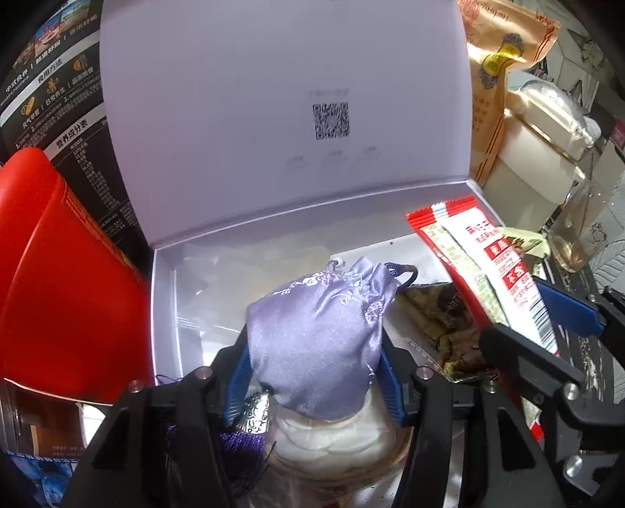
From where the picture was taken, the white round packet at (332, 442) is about 2.9 inches away.
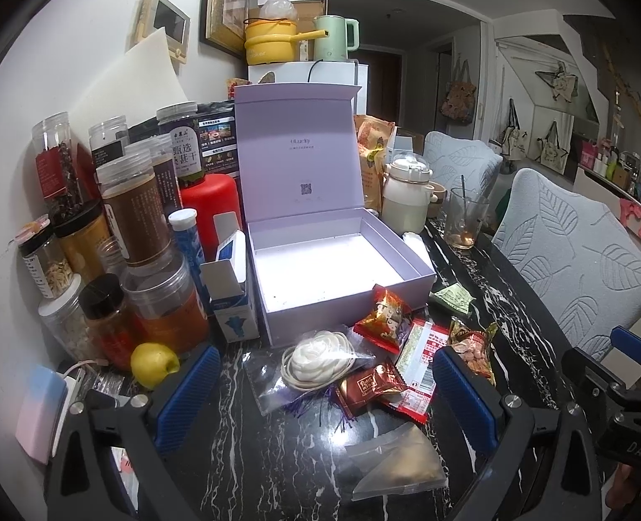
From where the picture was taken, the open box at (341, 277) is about 15.5 inches away.
